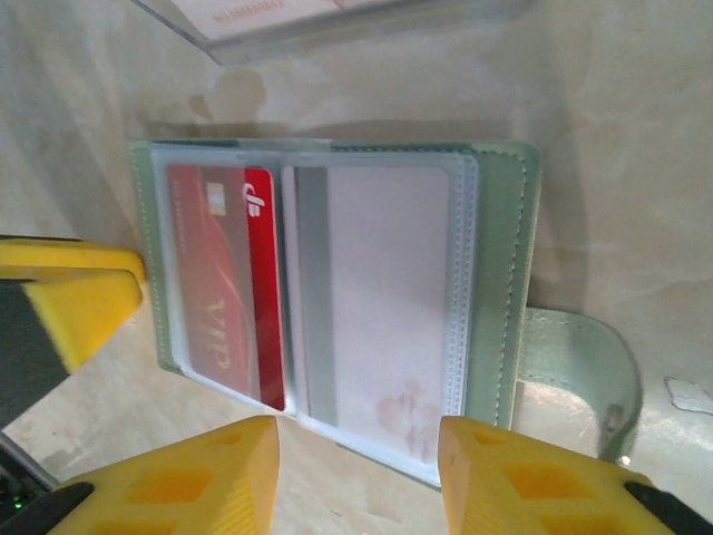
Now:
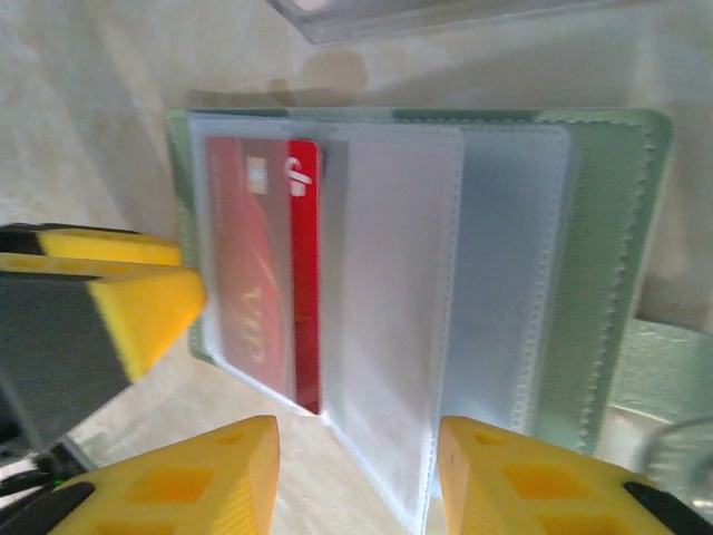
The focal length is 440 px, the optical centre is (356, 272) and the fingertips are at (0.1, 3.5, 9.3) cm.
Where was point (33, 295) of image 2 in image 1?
out of view
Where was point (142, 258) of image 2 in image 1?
[83, 263]
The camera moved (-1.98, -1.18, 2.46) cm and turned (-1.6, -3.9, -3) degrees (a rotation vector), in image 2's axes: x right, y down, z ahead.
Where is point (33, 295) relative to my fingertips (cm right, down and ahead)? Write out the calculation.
Match in image 1: out of view, so can't triangulate
Depth by eye: about 12.1 cm
Right of the camera = (x - centre x) * depth / focal length = (33 - 356) * 12.1 / 440 = -8.9 cm
Down from the camera = (y - centre y) * depth / focal length = (295 - 272) * 12.1 / 440 = 0.6 cm
From the fingertips = (right, down, depth) - fingertips = (-8.9, 0.6, 12.1) - (0.1, 3.5, 9.3) = (-9.0, -2.9, 2.8) cm
Is that point where the fingertips would close? no
